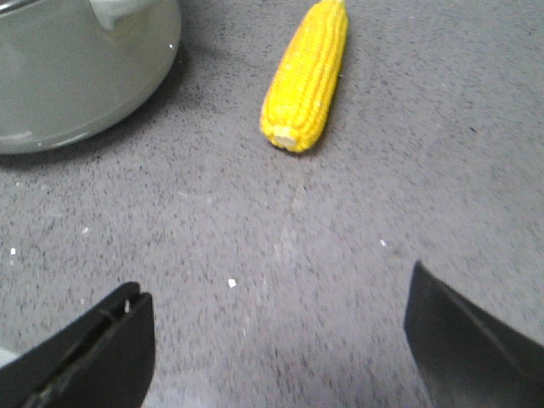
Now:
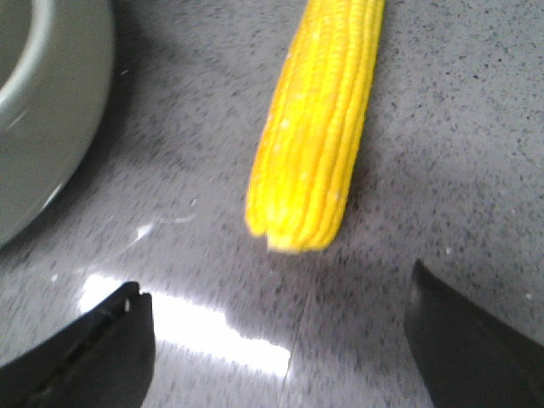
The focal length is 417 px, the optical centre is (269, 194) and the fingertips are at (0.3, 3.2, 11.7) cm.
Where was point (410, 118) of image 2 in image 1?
[366, 92]
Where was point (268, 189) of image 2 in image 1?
[276, 96]
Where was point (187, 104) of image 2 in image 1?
[221, 79]
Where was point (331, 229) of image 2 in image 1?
[316, 125]
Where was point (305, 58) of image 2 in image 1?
[300, 38]
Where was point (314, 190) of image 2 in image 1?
[306, 97]
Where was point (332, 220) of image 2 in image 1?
[316, 119]
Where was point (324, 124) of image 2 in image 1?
[312, 66]
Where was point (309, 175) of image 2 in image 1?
[302, 89]
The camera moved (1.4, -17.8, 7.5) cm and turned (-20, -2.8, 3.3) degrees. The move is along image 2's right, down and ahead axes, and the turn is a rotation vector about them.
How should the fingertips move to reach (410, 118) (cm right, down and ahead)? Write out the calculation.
In image 1: (366, 92)
Lens distortion: small
With the camera's turn undone = (366, 92) rotated by (20, 2.8, -3.3) degrees = (395, -95)
Disparity in y = -95 - 118 = -213 px
Pixels from centre = -95 - 194 = -289 px
Depth = (focal length · move down - pixels from centre · move ahead) / disparity = (417 · (-17.8) - (-289) · 7.5) / (-213) = (-7422.6 - (-2167.5)) / (-213) = -5255.1 / (-213) = 24.7 cm
Right of the camera = (x - centre x) · depth / focal length = (410 - 269) · 24.7 / 417 = 8.4 cm
Down from the camera = (y - centre y) · depth / focal length = (118 - 194) · 24.7 / 417 = -4.5 cm
Offset = (right, down, depth) - fingertips = (8.4, -4.5, 24.7) - (0.3, 3.2, 11.7) = (8.1, -7.7, 13.0) cm
Would the fingertips close on that exact spot? no
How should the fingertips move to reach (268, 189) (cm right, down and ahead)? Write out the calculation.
In image 1: (276, 96)
Lens distortion: small
With the camera's turn undone = (276, 96) rotated by (20, 2.8, -3.3) degrees = (288, -80)
Disparity in y = -80 - 189 = -269 px
Pixels from centre = -80 - 194 = -274 px
Depth = (focal length · move down - pixels from centre · move ahead) / disparity = (417 · (-17.8) - (-274) · 7.5) / (-269) = (-7422.6 - (-2055)) / (-269) = -5367.6 / (-269) = 20.0 cm
Right of the camera = (x - centre x) · depth / focal length = (268 - 269) · 20.0 / 417 = 0.0 cm
Down from the camera = (y - centre y) · depth / focal length = (189 - 194) · 20.0 / 417 = -0.2 cm
Offset = (right, down, depth) - fingertips = (0.0, -0.2, 20.0) - (0.3, 3.2, 11.7) = (-0.3, -3.4, 8.3) cm
Would the fingertips close on that exact spot? no
